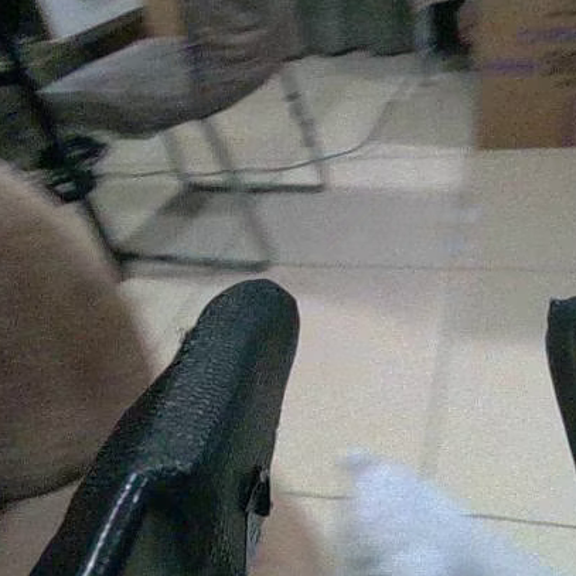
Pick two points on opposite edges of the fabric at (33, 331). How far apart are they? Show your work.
Actual span ≈ 22.4 cm
Opposite edges: (33, 188), (33, 494)
Span in the image = 494 − 188 = 306 px
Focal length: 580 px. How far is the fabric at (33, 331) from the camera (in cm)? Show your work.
Distance from the camera = focal length × actual span / span in the image = 580 × 22.4 / 306 = 42.5 cm
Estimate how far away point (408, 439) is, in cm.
88.1
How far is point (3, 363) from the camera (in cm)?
38.1
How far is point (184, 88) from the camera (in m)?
1.069
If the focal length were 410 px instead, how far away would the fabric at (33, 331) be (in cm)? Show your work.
Distance from the camera = focal length × actual span / span in the image = 410 × 22.4 / 306 = 30.0 cm
